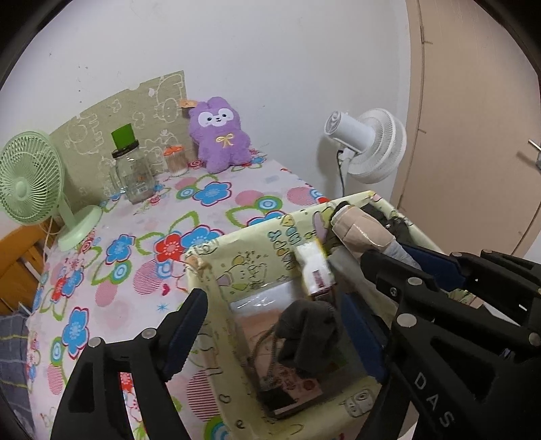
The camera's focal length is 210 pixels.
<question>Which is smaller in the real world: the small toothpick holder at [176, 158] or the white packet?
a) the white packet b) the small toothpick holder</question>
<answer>a)</answer>
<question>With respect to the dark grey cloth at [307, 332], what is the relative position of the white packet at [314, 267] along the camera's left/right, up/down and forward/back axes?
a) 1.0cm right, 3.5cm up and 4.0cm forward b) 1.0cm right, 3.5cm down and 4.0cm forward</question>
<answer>a)</answer>
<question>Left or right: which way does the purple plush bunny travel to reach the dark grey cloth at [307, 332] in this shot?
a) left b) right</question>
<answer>b)</answer>
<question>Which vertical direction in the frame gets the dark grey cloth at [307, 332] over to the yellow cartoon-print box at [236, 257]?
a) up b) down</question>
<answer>a)</answer>
